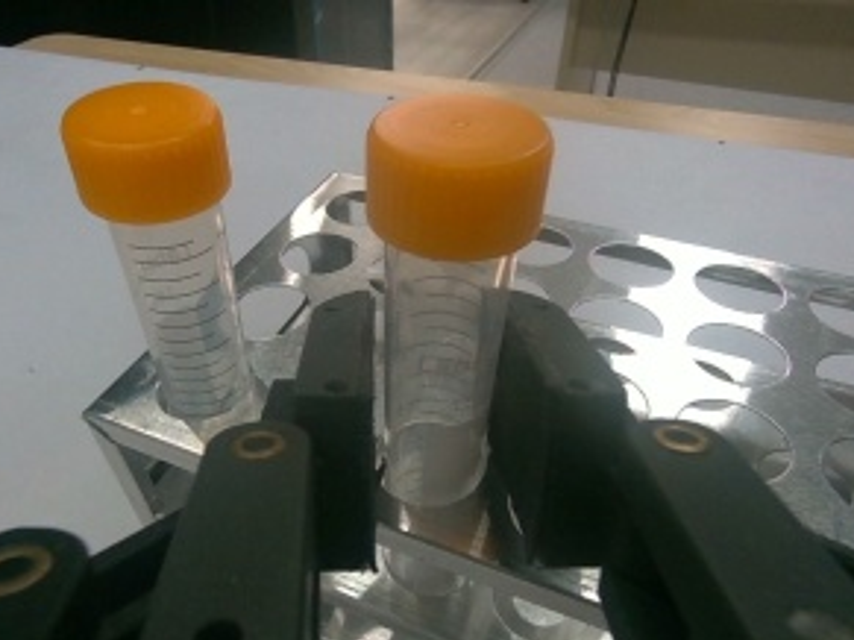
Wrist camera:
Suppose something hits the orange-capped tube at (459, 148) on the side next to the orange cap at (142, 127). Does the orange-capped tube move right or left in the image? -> right
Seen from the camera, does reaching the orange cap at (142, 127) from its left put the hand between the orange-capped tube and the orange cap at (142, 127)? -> no
